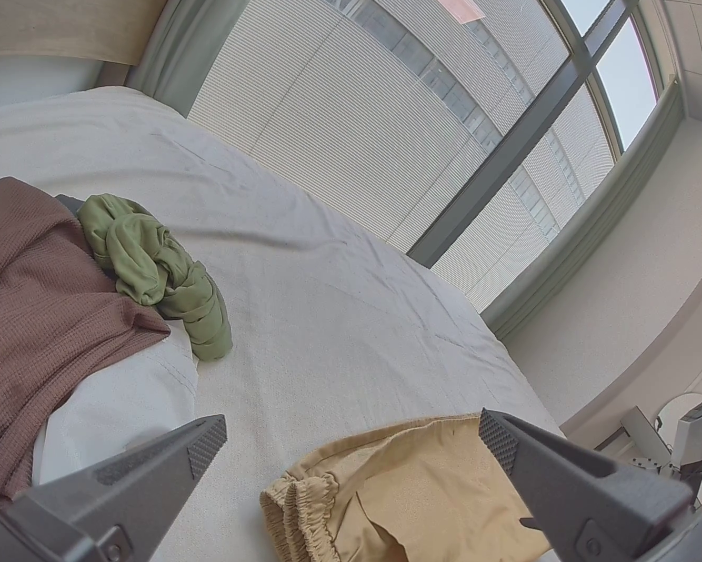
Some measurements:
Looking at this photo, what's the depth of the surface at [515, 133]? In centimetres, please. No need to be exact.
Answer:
124 centimetres.
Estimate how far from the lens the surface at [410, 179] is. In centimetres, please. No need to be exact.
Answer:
132 centimetres.
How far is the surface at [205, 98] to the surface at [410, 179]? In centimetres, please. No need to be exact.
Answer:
101 centimetres.
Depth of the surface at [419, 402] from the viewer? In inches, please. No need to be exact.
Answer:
17 inches.
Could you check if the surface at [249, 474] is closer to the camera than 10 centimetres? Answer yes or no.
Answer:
No.
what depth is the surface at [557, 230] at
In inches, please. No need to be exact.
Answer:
64 inches.
